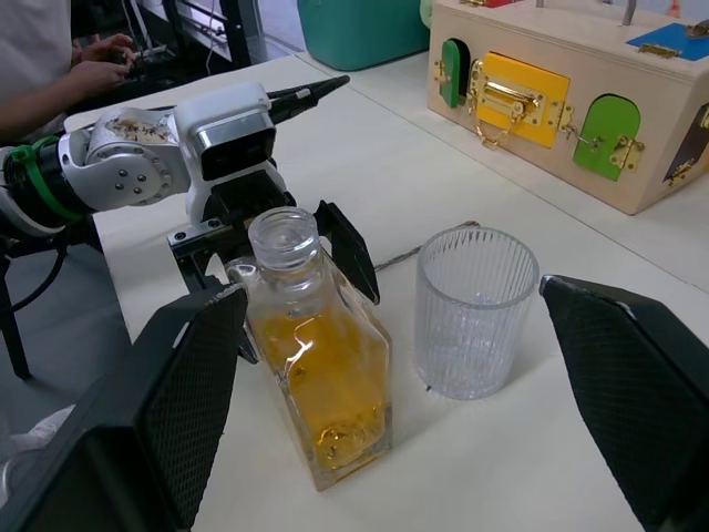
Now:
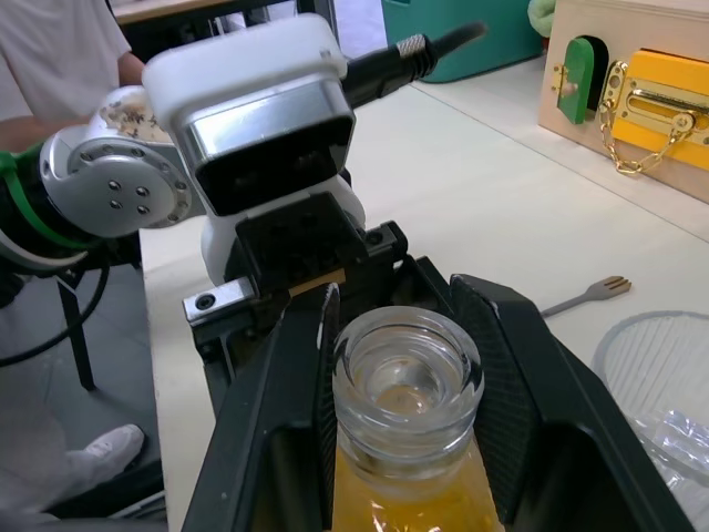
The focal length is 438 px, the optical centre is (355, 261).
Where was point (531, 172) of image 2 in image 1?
[418, 146]
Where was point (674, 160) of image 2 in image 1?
[516, 135]
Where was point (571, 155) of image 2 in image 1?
[449, 133]
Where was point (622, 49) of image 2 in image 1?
[479, 51]
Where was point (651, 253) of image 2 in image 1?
[497, 203]
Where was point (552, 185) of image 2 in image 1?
[433, 156]
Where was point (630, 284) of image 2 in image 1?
[479, 225]
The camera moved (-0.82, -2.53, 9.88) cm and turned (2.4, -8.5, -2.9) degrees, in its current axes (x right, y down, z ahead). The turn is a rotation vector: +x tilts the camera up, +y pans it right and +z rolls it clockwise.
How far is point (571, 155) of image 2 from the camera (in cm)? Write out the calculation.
Match in image 1: (449, 133)
Lens distortion: small
With the camera's turn undone = (449, 133) rotated by (-2.4, 8.5, 2.9) degrees = (524, 154)
Shift in x = 524 - 571 = -47 px
Pixels from centre = 524 - 355 = 169 px
Depth = (focal length · move right - pixels from centre · move ahead) / shift = (438 · (-0.82) - 169 · 9.88) / (-47) = (-359.16 - 1669.72) / (-47) = -2028.88 / (-47) = 43.2 cm
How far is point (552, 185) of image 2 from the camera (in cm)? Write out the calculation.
Match in image 1: (433, 156)
Lens distortion: small
With the camera's turn undone = (433, 156) rotated by (-2.4, 8.5, 2.9) degrees = (506, 177)
Shift in x = 506 - 552 = -46 px
Pixels from centre = 506 - 355 = 151 px
Depth = (focal length · move right - pixels from centre · move ahead) / shift = (438 · (-0.82) - 151 · 9.88) / (-46) = (-359.16 - 1491.88) / (-46) = -1851.04 / (-46) = 40.2 cm
